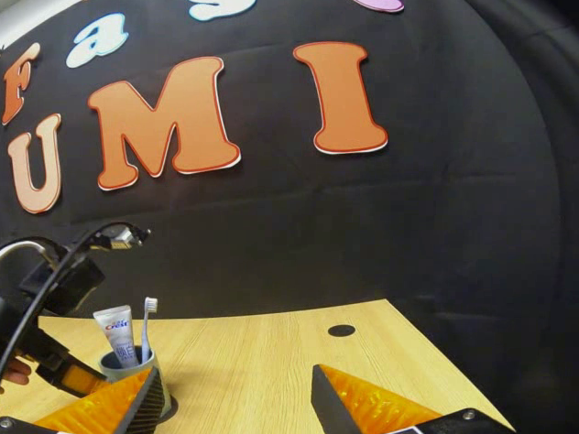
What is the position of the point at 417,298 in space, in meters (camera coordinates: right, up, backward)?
(0.316, -0.210, -0.633)

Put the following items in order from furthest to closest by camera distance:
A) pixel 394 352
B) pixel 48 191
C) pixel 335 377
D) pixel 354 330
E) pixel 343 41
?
pixel 48 191, pixel 343 41, pixel 354 330, pixel 394 352, pixel 335 377

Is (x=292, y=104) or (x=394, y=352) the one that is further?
(x=292, y=104)

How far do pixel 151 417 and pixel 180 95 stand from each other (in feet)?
2.198

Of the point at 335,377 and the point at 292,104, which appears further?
the point at 292,104

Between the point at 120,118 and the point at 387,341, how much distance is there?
0.777m

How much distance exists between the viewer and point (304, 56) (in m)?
0.571

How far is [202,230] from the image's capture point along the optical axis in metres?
0.627

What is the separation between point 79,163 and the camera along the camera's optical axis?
0.610 metres

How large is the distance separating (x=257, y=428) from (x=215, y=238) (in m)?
0.464

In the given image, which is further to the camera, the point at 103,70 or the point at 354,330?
the point at 103,70

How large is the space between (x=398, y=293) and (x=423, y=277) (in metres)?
0.073

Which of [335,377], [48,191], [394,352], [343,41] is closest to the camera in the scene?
[335,377]

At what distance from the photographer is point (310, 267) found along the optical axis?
634 mm

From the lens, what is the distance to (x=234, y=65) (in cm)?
57.6

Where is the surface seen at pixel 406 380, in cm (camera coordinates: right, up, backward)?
(16.3, -22.7, -30.0)

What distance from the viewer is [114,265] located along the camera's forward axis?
644mm

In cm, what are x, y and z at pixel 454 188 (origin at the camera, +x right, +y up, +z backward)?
(38.6, 8.4, -59.7)

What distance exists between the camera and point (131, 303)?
25.90 inches

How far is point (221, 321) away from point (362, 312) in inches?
12.00

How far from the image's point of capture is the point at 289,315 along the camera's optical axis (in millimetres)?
598

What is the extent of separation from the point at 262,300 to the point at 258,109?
1.588 feet

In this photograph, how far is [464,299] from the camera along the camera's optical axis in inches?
24.81
